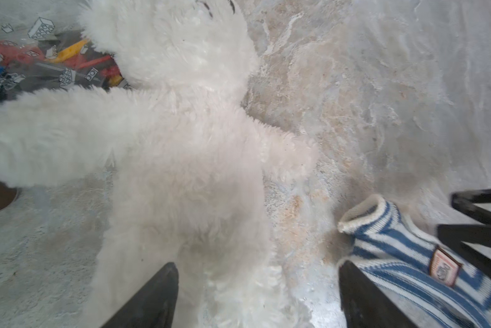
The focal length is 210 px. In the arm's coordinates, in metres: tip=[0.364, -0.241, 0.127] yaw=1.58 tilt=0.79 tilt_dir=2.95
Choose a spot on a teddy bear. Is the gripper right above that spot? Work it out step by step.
Teddy bear: at (191, 154)
Where the gripper would land: (239, 255)
Gap right in the picture ≈ -0.035 m
Gap up in the picture ≈ 0.059 m
Picture right, in the arm's axes = (cos(yaw), sin(yaw)) = (cos(1.58), sin(1.58)) = (-0.009, 1.000)
Picture up, in the arm's axes = (-sin(yaw), cos(yaw)) = (-1.000, -0.009)
Move = gap right · picture right + gap up · picture up = -0.035 · (-0.009, 1.000) + 0.059 · (-1.000, -0.009) = (-0.059, -0.036) m
Goal = tip + move = (0.364, -0.241) + (-0.059, -0.036) = (0.305, -0.277) m
Distance to move = √((-0.059)² + (-0.036)²) = 0.069 m
Lined up (within 0.02 m)? 0.069 ≥ 0.02, so no
